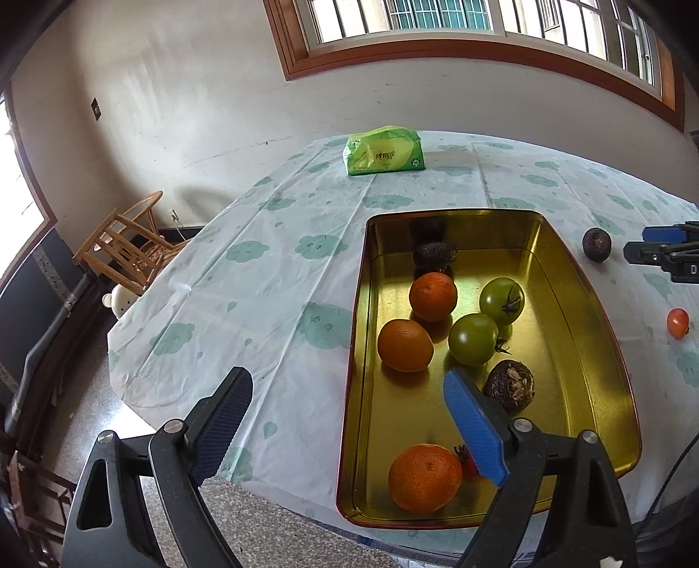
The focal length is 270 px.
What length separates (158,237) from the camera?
1.044 metres

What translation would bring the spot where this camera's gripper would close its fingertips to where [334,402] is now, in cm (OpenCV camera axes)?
(-0.9, 4.0, 5.0)

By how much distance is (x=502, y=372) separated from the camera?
147 millimetres

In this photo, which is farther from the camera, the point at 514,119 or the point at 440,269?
the point at 514,119

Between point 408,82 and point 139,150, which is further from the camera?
point 139,150

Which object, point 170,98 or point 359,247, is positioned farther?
point 170,98

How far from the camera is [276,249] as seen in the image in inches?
12.69

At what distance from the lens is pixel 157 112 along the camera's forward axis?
98.3 cm

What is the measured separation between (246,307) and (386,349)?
0.160m

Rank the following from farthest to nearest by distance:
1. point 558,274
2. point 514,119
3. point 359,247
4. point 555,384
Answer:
point 514,119
point 359,247
point 558,274
point 555,384

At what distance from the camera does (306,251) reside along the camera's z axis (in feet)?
1.005

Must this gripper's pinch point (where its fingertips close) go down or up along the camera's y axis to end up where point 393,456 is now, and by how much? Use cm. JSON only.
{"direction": "down", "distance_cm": 6.5}

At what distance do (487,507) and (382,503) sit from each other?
65mm

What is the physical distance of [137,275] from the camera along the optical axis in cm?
91.3

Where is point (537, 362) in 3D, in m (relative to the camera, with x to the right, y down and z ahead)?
(0.143, 0.050, 0.163)

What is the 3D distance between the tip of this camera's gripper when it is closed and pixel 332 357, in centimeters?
7.7

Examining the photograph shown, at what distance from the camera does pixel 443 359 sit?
0.185 meters

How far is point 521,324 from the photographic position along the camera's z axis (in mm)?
187

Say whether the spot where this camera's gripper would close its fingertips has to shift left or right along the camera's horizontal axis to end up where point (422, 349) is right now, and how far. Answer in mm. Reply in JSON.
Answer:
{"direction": "right", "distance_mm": 49}

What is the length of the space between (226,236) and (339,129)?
0.729 metres

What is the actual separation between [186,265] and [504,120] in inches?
36.67

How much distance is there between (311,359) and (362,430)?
0.237 feet

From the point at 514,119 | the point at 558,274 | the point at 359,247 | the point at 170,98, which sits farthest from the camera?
the point at 170,98

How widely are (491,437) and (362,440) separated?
4.20 inches

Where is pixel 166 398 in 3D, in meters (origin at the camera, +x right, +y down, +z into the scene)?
(-0.175, 0.097, 0.203)

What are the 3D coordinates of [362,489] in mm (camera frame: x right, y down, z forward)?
(9, 118, 135)

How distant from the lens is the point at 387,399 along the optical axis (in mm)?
174
